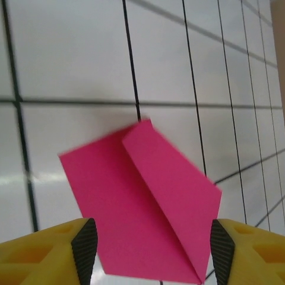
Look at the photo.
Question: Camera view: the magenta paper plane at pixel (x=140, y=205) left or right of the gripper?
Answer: left

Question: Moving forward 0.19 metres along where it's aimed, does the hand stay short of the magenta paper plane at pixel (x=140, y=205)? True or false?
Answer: false

